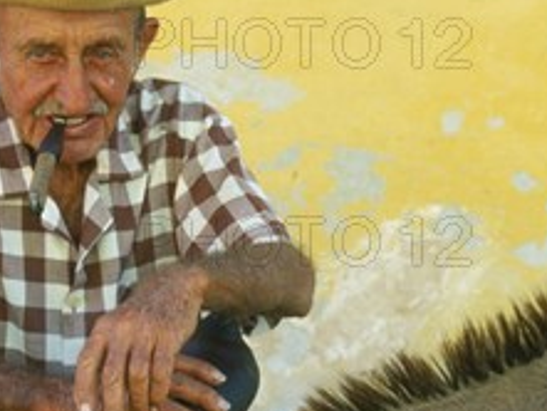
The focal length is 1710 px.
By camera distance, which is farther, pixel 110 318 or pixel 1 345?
pixel 1 345

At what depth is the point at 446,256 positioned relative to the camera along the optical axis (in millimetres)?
5096

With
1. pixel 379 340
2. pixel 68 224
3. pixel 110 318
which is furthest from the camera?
pixel 379 340

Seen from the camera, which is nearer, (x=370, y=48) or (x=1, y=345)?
(x=1, y=345)

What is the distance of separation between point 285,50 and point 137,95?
181 cm

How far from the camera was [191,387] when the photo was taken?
2791mm

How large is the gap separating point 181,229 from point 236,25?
6.02ft

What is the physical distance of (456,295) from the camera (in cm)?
509

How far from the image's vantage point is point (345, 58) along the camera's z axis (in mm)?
5072

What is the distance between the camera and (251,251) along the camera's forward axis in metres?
3.04

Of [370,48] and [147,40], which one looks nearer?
[147,40]

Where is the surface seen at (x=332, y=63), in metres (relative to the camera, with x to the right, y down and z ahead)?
(0.18, -0.42, 5.07)

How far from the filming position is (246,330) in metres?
3.10

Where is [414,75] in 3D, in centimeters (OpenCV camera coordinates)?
(42, -39, 509)

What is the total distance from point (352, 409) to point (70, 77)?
796 mm

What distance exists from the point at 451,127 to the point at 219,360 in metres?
2.32

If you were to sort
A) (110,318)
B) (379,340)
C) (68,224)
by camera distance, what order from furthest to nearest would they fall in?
1. (379,340)
2. (68,224)
3. (110,318)

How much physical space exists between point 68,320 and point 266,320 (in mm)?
383

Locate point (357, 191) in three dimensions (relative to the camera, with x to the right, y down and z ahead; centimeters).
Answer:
(25, -4, 507)

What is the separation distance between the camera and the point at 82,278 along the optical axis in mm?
3226

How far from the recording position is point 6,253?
3.15m

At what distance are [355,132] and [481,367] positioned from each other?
1991 millimetres

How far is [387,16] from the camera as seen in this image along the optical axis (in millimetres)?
5076
